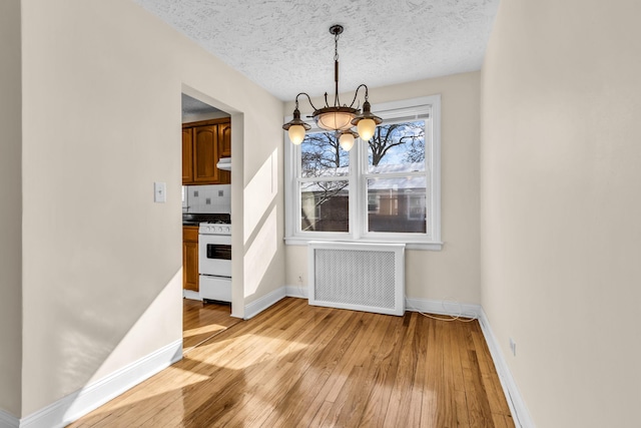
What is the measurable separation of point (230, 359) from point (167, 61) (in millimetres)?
2272

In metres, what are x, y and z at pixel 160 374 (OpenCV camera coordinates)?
(-1.11, 1.12, 2.20)

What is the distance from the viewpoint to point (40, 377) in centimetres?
158

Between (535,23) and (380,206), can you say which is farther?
(380,206)

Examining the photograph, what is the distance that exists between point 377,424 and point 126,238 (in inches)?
72.8

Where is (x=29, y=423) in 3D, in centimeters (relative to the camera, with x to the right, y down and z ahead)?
(-142, 102, 154)

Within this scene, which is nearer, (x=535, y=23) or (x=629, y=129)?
(x=629, y=129)

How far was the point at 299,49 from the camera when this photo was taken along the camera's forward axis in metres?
2.70

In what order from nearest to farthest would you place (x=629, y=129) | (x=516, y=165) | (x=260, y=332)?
(x=629, y=129), (x=516, y=165), (x=260, y=332)

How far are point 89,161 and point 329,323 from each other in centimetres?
238

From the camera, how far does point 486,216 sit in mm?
2836

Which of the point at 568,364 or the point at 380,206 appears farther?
the point at 380,206

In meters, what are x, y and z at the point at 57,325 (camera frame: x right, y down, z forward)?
(-1.38, 0.58, 1.66)

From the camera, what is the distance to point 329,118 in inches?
76.4

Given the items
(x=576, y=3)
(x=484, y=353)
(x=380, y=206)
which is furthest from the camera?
(x=380, y=206)

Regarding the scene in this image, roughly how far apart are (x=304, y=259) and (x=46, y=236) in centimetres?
269

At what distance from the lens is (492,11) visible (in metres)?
2.25

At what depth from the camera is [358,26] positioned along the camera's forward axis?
7.77ft

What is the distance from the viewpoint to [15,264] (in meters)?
1.54

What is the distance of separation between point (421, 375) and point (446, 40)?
259 cm

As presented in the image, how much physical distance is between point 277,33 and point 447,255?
8.68 feet

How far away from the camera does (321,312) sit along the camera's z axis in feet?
11.4

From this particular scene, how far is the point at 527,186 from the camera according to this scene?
1.57 m
